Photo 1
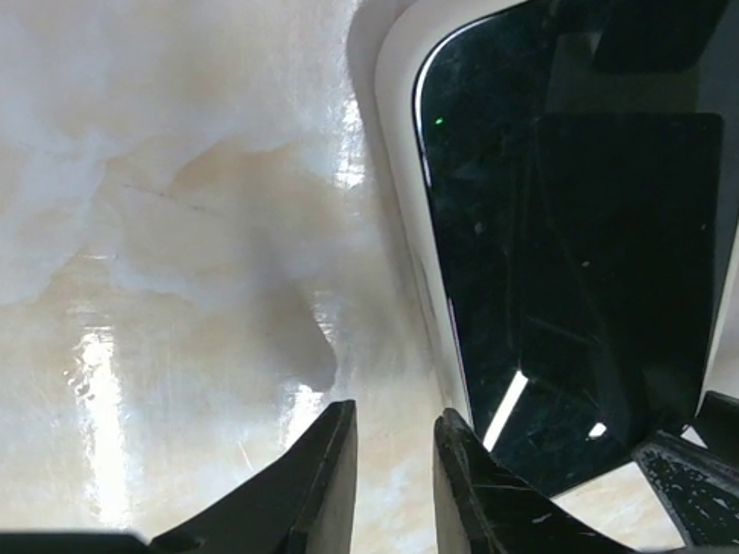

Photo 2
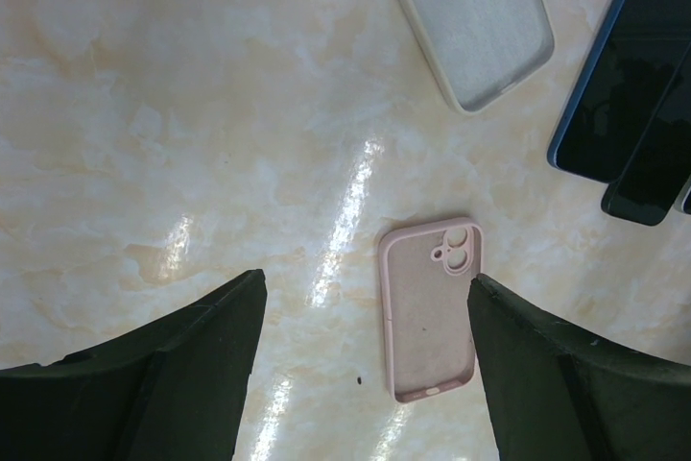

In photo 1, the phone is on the right.
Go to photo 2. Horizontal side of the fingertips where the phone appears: right
